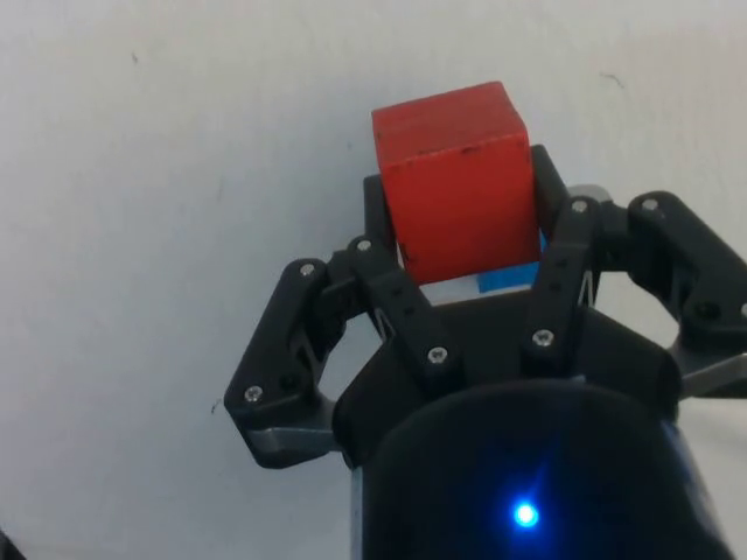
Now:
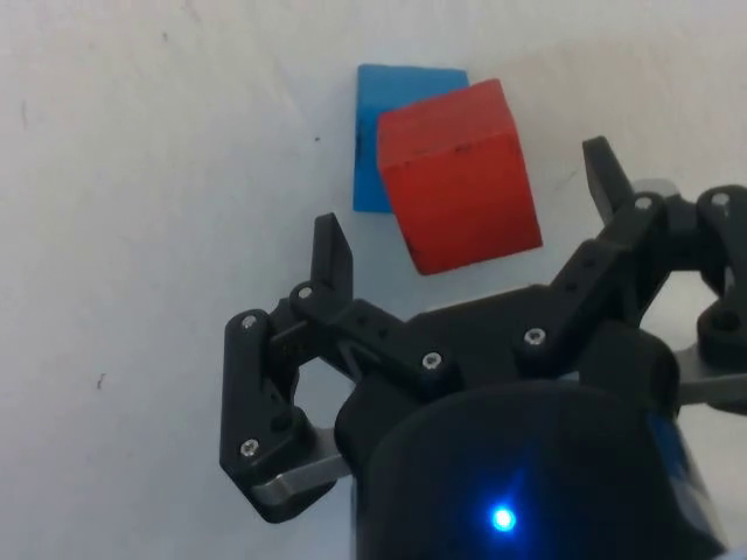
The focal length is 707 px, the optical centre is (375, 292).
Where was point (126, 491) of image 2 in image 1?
[208, 504]
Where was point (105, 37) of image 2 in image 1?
[302, 142]
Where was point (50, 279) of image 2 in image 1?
[201, 317]
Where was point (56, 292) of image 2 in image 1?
[202, 328]
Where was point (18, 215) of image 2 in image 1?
[190, 264]
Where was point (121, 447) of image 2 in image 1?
[216, 464]
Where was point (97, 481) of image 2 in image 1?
[185, 492]
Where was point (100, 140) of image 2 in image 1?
[276, 216]
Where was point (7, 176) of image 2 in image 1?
[192, 234]
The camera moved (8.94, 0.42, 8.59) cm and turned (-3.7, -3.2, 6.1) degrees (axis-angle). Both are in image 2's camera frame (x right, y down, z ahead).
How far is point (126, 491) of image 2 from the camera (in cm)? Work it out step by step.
Same point in image 1: (208, 504)
Lens distortion: small
Without the rotation = (208, 504) rotated by (3.7, 3.2, -6.1) degrees = (272, 467)
Parallax in x = 272 - 126 = 146 px
Pixels from centre = 272 - 375 = -103 px
Depth = (focal length * move right - pixels from centre * move ahead) / parallax = (707 * 8.94 - (-103) * 8.59) / 146 = (6320.58 - (-884.77)) / 146 = 7205.35 / 146 = 49.4 cm
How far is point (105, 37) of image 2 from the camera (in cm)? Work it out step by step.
Same point in image 1: (302, 142)
Lens distortion: small
Without the rotation = (302, 142) rotated by (3.7, 3.2, -6.1) degrees = (323, 101)
Parallax in x = 323 - 105 = 218 px
Pixels from centre = 323 - 375 = -52 px
Depth = (focal length * move right - pixels from centre * move ahead) / parallax = (707 * 8.94 - (-52) * 8.59) / 218 = (6320.58 - (-446.68)) / 218 = 6767.26 / 218 = 31.0 cm
